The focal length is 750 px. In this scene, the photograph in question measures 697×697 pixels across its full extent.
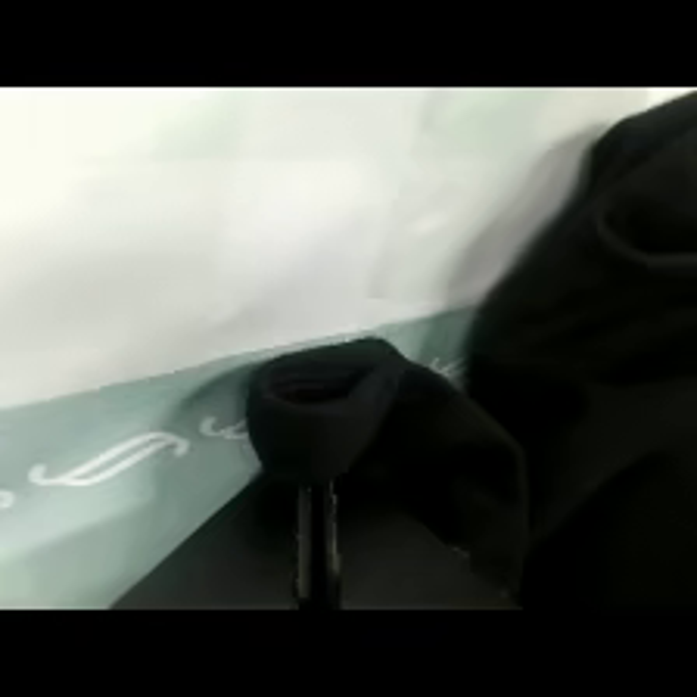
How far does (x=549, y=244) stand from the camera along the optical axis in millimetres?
196

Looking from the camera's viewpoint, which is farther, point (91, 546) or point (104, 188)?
point (91, 546)

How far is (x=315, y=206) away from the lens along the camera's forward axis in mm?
142

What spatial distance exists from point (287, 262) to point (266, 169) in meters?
0.022

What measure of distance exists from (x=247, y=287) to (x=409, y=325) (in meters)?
0.054

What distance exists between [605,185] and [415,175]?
0.064 metres

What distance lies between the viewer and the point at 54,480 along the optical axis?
0.142 meters

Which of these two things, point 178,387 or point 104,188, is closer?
point 104,188

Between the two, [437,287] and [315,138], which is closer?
[315,138]

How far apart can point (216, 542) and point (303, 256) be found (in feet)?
0.229

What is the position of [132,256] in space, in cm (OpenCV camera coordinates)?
(-3.2, -1.7, 12.3)

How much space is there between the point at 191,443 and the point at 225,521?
1.00 inches

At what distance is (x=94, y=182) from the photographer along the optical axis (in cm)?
11.1

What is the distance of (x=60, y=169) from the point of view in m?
0.107

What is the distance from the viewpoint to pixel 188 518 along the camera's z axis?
0.174 metres

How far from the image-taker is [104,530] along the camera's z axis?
0.158 m

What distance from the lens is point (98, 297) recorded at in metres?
0.124

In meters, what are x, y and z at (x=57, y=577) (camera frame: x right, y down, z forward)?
(-0.056, 0.046, 0.157)

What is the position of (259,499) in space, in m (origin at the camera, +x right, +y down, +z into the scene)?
(-0.015, 0.033, 0.176)

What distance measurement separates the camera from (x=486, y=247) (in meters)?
0.185

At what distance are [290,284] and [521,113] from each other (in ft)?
0.211
